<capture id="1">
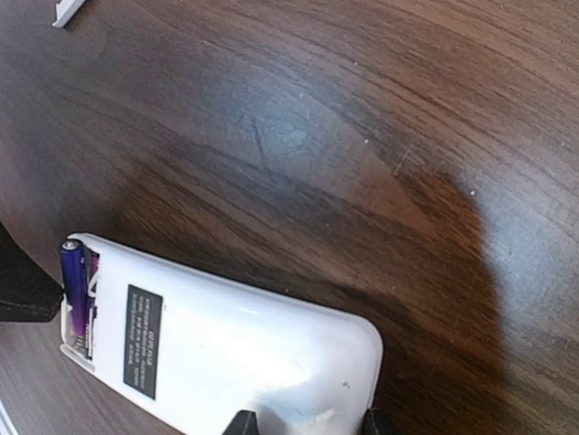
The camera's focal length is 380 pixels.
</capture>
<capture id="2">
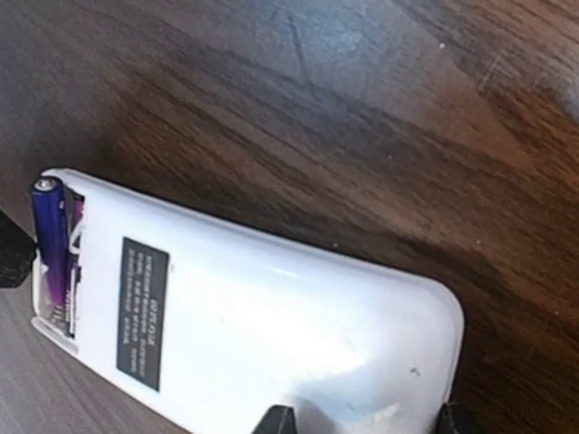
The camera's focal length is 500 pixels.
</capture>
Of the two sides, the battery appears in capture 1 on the left.
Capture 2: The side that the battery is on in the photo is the left.
